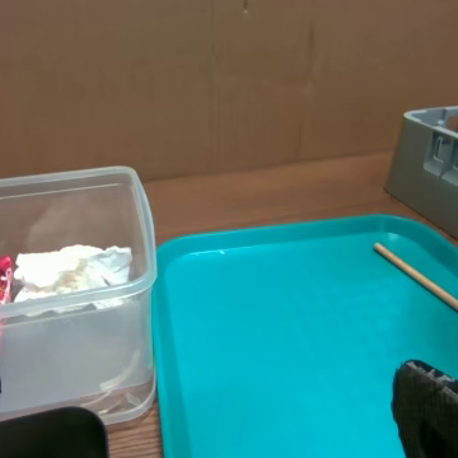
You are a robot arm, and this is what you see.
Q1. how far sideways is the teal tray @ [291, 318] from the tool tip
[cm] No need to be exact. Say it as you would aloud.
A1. eight centimetres right

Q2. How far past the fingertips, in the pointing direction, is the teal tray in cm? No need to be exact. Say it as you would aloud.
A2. twenty-one centimetres

